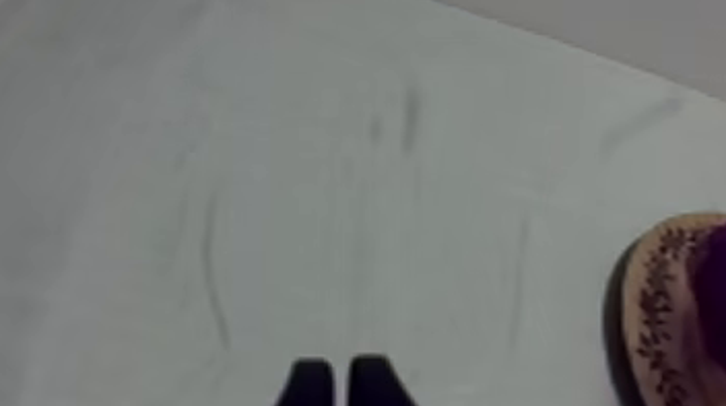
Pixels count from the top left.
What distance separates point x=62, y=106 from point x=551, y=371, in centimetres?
30.6 centimetres
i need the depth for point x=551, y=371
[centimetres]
38.8 centimetres
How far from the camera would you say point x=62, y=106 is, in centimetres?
43.5 centimetres
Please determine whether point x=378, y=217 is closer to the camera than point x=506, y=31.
yes
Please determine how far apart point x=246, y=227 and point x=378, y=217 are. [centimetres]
7.6 centimetres
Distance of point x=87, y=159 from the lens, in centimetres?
40.8 centimetres
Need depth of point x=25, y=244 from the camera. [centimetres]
35.6 centimetres
